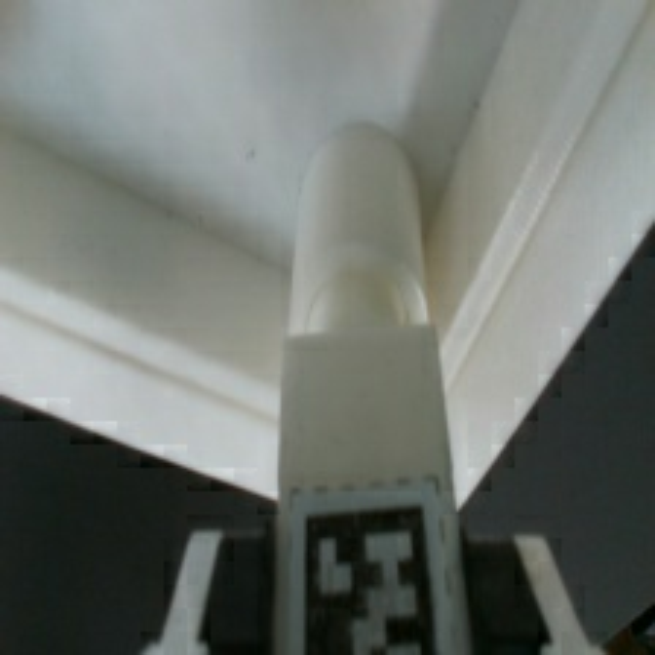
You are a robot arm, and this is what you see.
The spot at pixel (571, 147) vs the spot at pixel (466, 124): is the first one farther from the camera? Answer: No.
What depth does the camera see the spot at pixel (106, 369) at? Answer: 11.8 cm.
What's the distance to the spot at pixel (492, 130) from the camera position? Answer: 10.5 cm.
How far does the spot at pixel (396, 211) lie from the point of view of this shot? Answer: 11.0 cm.
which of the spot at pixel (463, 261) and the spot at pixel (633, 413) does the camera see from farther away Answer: The spot at pixel (633, 413).
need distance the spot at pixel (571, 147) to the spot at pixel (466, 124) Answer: 3.2 cm.
